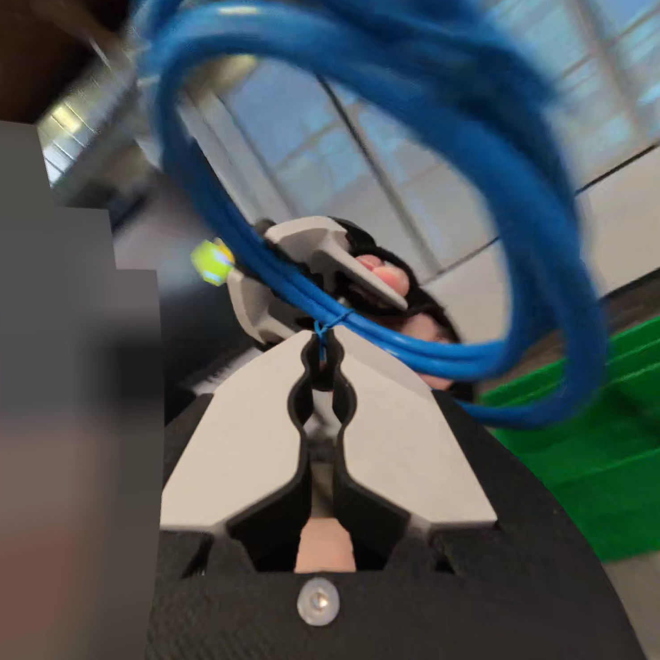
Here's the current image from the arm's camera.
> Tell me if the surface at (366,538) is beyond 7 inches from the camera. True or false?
false
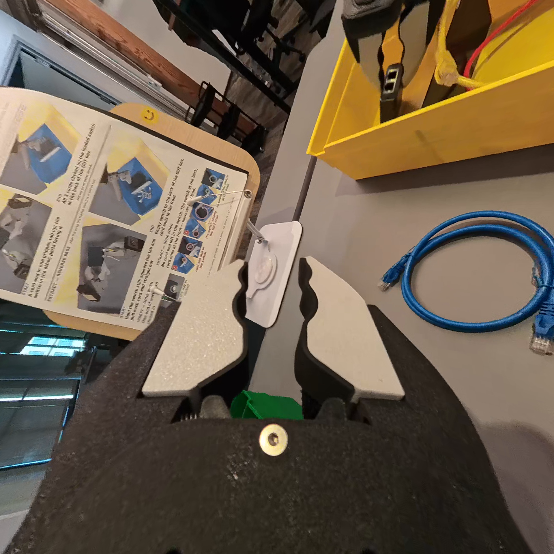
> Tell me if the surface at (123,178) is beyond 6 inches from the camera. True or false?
true
